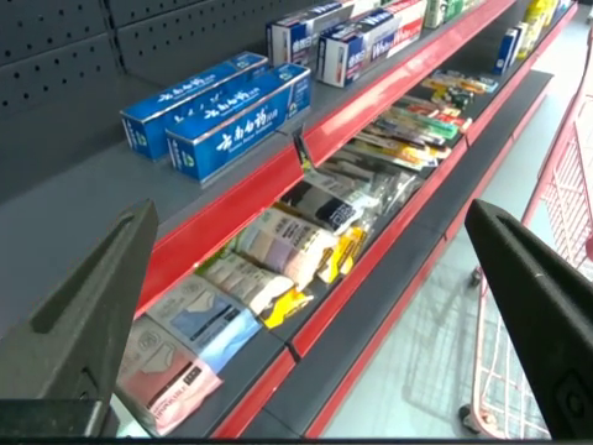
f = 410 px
closer one (the point at column 215, row 411, the point at column 362, row 339) - the point at column 215, row 411
the point at column 314, row 216 observed depth - 848 millimetres
the point at column 445, row 19 or the point at column 283, row 228 farther away - the point at column 283, row 228
distance the point at column 283, row 228 to the point at column 362, row 339 - 494 millimetres
the point at column 226, row 413 vs the point at column 542, row 119 nearer camera - the point at column 226, row 413
3D dist the point at column 542, row 119 to the point at column 445, row 19 - 2051 millimetres
